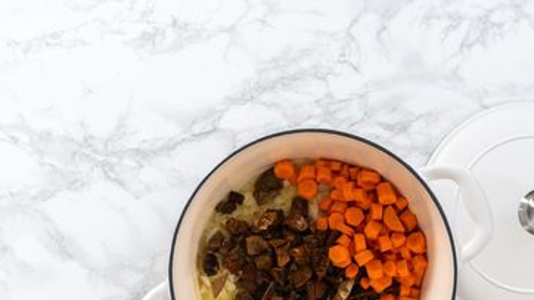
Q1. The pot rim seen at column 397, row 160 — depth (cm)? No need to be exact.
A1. 107 cm

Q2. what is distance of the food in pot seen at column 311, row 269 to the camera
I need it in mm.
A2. 1134 mm

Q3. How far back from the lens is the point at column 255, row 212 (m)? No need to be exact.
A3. 1.14 m

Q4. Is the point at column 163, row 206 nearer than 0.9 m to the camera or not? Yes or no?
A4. no

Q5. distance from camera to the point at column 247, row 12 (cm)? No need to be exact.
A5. 123 cm

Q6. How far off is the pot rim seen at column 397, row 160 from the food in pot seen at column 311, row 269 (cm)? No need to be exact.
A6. 15 cm

